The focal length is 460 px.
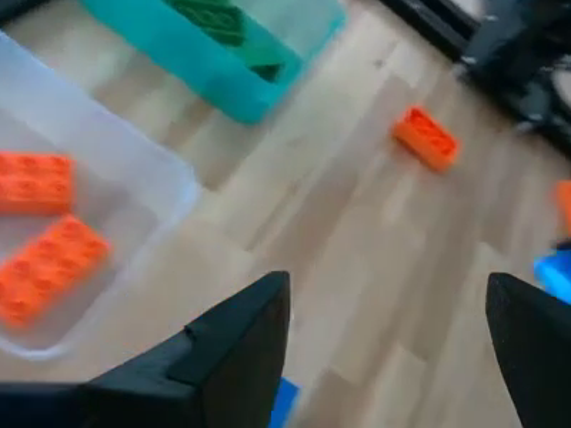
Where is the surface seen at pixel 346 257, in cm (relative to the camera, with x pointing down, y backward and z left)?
(3.5, -37.4, -5.0)

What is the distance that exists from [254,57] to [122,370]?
350 millimetres

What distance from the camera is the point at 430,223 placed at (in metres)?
0.419

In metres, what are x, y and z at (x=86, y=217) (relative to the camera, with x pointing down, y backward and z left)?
(0.002, -0.320, 0.126)

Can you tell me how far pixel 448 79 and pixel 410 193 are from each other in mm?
177

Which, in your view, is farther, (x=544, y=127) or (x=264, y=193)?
(x=544, y=127)

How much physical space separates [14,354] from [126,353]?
0.056m

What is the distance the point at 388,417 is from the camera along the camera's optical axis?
33.3 cm

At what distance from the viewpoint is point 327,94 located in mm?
437

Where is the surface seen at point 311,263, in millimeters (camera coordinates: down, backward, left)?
(38, -363, -22)

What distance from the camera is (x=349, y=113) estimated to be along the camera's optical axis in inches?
17.23

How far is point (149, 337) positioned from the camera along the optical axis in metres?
0.304

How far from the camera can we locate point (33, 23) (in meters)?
0.361

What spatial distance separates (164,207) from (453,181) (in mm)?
278

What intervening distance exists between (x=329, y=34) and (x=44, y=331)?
31.2 centimetres

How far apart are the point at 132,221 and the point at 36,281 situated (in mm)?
71

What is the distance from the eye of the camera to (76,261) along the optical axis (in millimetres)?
285

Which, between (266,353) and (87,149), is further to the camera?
(87,149)

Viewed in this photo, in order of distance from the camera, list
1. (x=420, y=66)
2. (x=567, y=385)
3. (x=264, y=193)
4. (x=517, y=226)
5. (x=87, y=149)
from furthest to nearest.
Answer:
(x=420, y=66), (x=517, y=226), (x=264, y=193), (x=87, y=149), (x=567, y=385)

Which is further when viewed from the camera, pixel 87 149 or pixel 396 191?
pixel 396 191

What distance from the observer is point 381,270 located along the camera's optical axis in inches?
14.99

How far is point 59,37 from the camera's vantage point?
0.364 m

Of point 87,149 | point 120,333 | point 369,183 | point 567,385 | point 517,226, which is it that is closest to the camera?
point 567,385
